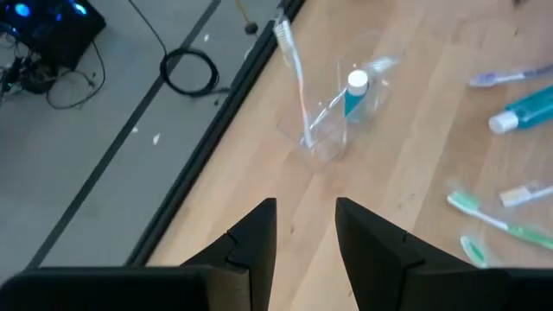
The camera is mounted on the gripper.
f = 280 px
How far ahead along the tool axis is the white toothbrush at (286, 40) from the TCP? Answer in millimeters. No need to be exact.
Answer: 235 millimeters
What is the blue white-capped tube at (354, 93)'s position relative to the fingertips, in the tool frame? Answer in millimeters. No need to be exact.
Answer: 78 millimeters right, 15 millimeters up, 236 millimeters forward
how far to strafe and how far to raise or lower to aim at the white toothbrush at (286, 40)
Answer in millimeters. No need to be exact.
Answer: 3 millimeters left, 73 millimeters up
